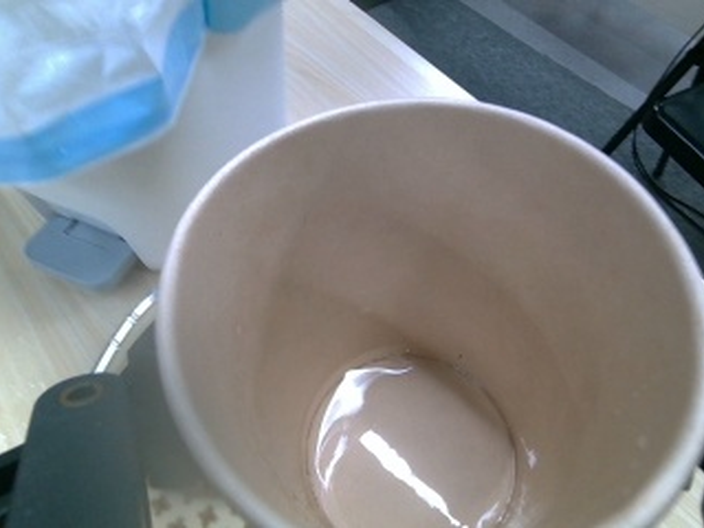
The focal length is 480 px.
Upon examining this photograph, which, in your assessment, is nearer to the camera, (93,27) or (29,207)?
(93,27)

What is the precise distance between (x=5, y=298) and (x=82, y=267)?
7.1 centimetres

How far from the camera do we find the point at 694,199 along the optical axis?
125.1 cm

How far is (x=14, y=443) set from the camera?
285 millimetres

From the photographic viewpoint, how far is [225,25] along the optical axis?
20.7cm

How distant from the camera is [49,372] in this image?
30.6 centimetres

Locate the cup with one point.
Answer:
(430, 320)

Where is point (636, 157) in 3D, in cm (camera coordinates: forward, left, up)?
(128.6, -77.5, 29.0)

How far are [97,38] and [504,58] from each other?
1.561 meters

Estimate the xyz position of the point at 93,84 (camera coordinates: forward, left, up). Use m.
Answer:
(0.165, 0.089, 0.062)

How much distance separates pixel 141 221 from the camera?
285mm

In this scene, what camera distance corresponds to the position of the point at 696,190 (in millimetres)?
1270

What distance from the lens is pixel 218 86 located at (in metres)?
0.244

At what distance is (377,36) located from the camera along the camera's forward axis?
49.6cm

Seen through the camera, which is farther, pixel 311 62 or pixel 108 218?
pixel 311 62

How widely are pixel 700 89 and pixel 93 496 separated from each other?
1085 mm

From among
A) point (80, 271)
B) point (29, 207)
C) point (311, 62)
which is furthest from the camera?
point (311, 62)

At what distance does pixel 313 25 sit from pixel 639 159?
1146mm

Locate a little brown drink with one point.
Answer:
[408, 452]
